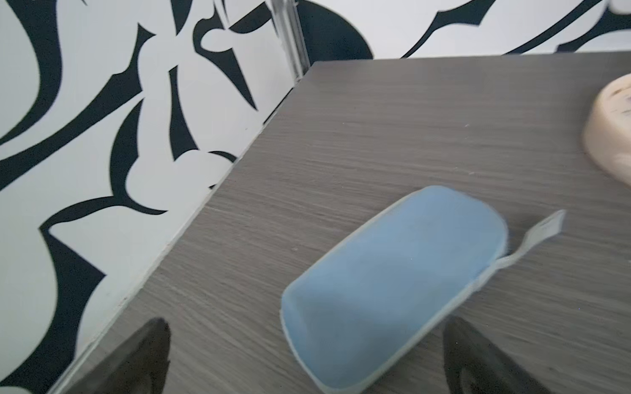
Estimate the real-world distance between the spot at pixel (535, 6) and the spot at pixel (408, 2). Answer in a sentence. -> It's about 17.0 centimeters.
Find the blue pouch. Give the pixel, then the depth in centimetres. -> (392, 282), 20.6 centimeters
